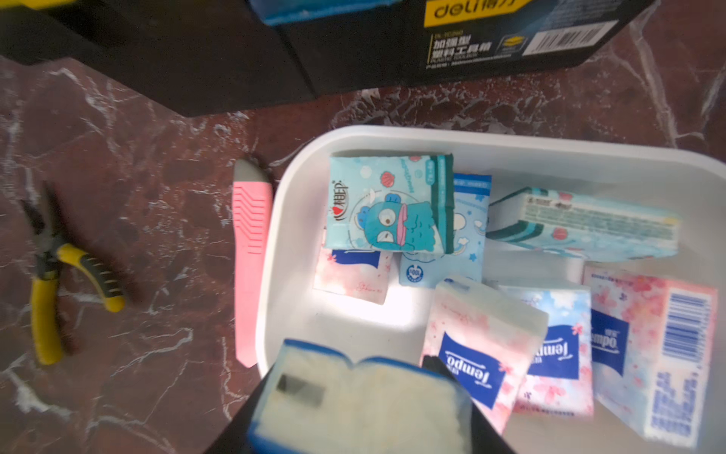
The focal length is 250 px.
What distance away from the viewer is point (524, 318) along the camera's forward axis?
0.418 ft

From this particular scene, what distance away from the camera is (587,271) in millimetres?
172

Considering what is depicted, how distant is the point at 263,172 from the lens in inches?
8.36

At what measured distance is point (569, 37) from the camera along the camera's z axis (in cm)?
15.2

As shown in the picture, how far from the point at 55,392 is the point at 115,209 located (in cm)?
17.4

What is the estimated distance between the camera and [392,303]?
0.644 feet

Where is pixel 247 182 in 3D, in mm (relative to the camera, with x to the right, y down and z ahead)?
(-90, -31, 209)

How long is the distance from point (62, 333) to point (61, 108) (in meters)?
0.212

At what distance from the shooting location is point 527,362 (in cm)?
12.3

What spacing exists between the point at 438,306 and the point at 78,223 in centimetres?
34.1

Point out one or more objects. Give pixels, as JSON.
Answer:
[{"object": "light-blue tissue pack", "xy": [361, 405]}]

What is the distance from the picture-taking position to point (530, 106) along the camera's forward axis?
0.192m

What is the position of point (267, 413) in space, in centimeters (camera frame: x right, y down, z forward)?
(-2.2, 4.3, 6.2)

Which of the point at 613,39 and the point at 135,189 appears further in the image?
the point at 135,189

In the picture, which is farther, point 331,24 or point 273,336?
point 273,336

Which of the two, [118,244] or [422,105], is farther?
[118,244]

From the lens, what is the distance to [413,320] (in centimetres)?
19.3

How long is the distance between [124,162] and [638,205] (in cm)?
39.1
